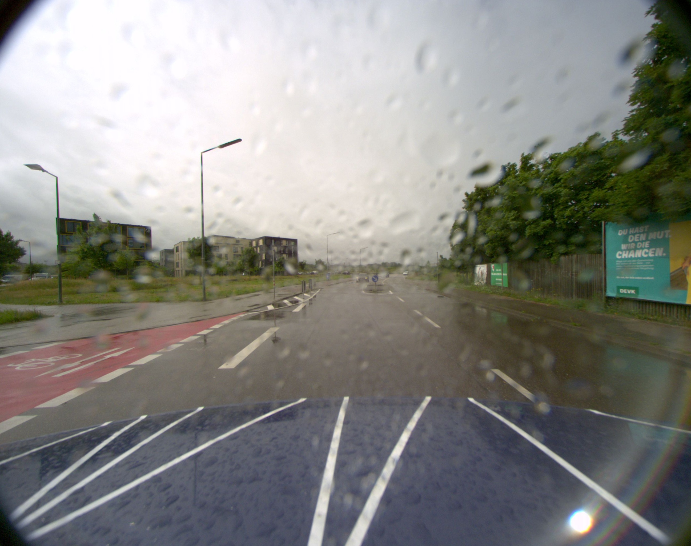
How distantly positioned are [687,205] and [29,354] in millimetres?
13696

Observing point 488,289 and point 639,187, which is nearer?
point 639,187

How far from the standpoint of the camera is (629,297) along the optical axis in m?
7.45

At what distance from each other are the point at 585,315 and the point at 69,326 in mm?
17253

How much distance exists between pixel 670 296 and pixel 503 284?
25.3 feet

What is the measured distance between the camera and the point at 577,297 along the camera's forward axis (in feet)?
30.8

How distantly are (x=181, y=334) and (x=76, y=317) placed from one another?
714 centimetres

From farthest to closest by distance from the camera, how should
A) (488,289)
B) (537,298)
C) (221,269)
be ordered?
(221,269) → (488,289) → (537,298)

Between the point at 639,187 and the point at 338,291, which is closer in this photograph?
the point at 639,187

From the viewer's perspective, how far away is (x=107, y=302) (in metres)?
14.3

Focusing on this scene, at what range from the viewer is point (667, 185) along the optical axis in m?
5.19

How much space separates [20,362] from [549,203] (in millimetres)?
17587

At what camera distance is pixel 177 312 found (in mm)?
10734

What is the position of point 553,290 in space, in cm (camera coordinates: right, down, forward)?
(913, 68, 1075)

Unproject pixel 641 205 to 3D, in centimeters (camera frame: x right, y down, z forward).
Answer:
(733, -174, 603)

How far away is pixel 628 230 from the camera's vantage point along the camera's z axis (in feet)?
24.2

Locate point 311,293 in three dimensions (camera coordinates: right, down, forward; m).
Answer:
(-2.66, 1.33, 18.14)

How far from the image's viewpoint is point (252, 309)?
11.6m

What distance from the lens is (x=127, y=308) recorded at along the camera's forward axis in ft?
40.3

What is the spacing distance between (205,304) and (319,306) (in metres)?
6.42

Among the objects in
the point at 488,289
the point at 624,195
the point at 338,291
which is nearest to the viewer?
the point at 624,195

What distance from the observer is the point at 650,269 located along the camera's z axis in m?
6.88
